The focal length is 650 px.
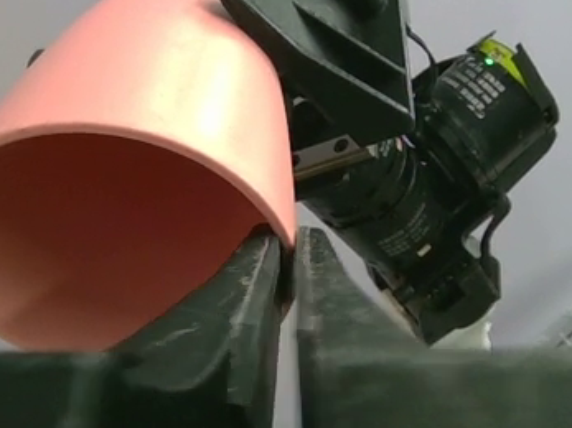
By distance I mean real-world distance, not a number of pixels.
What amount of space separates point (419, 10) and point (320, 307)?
675 mm

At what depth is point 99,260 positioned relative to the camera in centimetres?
18.2

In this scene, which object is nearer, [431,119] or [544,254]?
[431,119]

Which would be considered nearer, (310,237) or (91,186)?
(310,237)

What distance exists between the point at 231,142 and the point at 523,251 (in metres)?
0.713

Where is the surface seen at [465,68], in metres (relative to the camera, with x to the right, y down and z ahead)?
(0.089, -0.072, 0.312)

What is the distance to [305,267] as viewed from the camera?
0.376 feet

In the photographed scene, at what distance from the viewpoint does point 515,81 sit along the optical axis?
0.308m

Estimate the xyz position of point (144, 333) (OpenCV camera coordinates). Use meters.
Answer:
(-0.019, 0.016, 0.089)

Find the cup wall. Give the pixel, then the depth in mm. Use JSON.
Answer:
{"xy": [137, 117], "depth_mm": 124}

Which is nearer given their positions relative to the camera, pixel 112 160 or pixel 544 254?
pixel 112 160

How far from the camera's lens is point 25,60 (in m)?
0.732

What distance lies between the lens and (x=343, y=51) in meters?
0.214

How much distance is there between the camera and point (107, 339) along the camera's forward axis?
0.556 feet

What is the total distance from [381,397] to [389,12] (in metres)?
0.228

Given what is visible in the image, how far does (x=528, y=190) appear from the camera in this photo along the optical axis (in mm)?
757

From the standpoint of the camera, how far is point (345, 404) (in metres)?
0.033

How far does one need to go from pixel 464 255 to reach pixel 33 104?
10.83 inches
